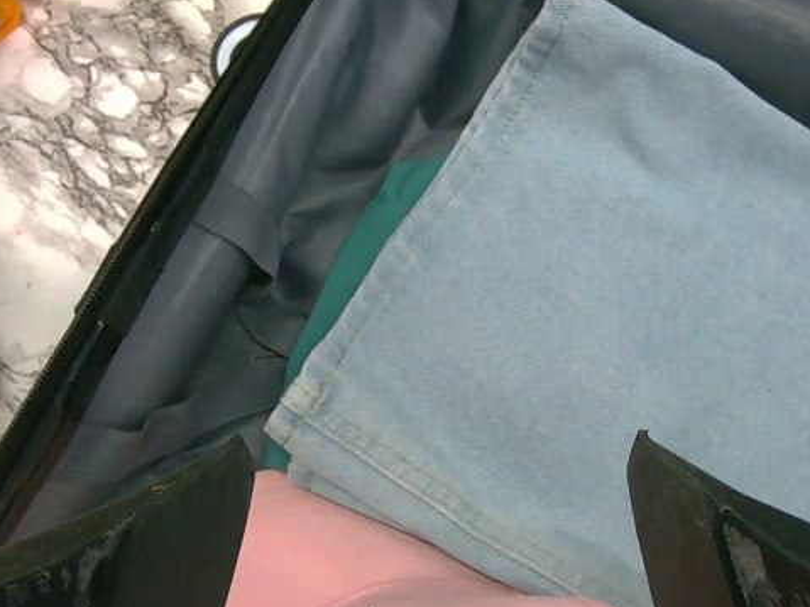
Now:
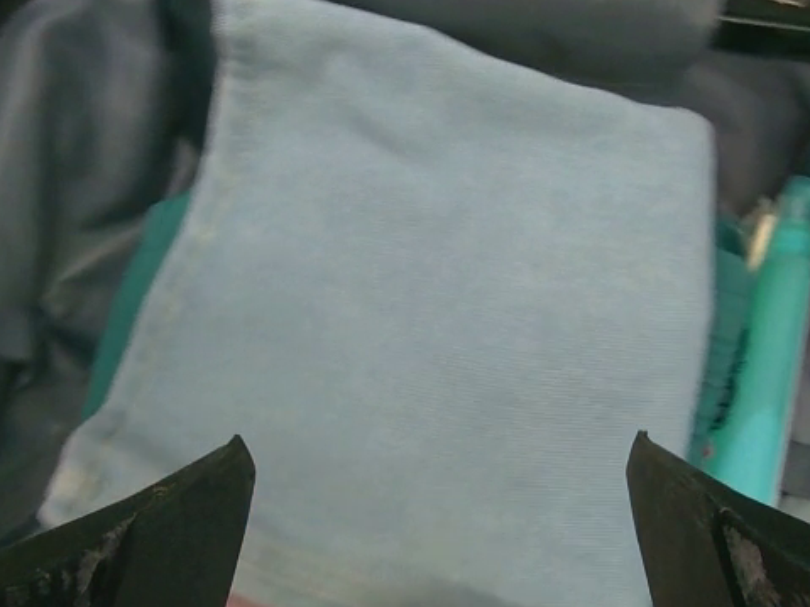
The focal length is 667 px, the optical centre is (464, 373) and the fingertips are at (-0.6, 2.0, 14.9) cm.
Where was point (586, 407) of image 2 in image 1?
[791, 432]
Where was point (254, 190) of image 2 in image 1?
[507, 171]
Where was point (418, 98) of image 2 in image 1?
[688, 125]
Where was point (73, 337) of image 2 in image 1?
[292, 267]
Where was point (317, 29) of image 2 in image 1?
[623, 43]
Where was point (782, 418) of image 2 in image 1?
out of view
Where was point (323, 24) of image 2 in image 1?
[631, 40]
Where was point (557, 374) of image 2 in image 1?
[768, 397]
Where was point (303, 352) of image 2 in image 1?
[529, 327]
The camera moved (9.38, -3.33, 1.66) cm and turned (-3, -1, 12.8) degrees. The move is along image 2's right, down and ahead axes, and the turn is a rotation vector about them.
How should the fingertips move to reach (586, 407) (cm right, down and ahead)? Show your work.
In image 1: (791, 432)
Lens distortion: small
Corrected for the turn = (791, 432) rotated by (3, 1, -12.8) degrees = (806, 322)
Shift in x = 806 - 586 = 220 px
Pixels from centre = 806 - 464 = 342 px
Depth = (focal length × move right - pixels from centre × move ahead) / shift = (667 × 9.38 - 342 × 1.66) / 220 = (6256.46 - 567.72) / 220 = 5688.74 / 220 = 25.9 cm
Right of the camera = (x - centre x) × depth / focal length = (586 - 464) × 25.9 / 667 = 4.7 cm
Down from the camera = (y - centre y) × depth / focal length = (407 - 373) × 25.9 / 667 = 1.3 cm
From the fingertips = (right, down, depth) - fingertips = (4.7, 1.3, 25.9) - (-0.6, 2.0, 14.9) = (5.3, -0.7, 11.0) cm
If I closed now, would that point be between the fingertips? no
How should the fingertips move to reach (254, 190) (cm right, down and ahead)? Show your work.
In image 1: (507, 171)
Lens distortion: small
Corrected for the turn = (507, 171) rotated by (3, 1, -12.8) degrees = (469, 126)
Shift in x = 469 - 254 = 215 px
Pixels from centre = 469 - 464 = 5 px
Depth = (focal length × move right - pixels from centre × move ahead) / shift = (667 × 9.38 - 5 × 1.66) / 215 = (6256.46 - 8.3) / 215 = 6248.16 / 215 = 29.1 cm
Right of the camera = (x - centre x) × depth / focal length = (254 - 464) × 29.1 / 667 = -9.2 cm
Down from the camera = (y - centre y) × depth / focal length = (190 - 373) × 29.1 / 667 = -8.0 cm
From the fingertips = (right, down, depth) - fingertips = (-9.2, -8.0, 29.1) - (-0.6, 2.0, 14.9) = (-8.6, -10.0, 14.2) cm
If I closed now, would that point be between the fingertips? no
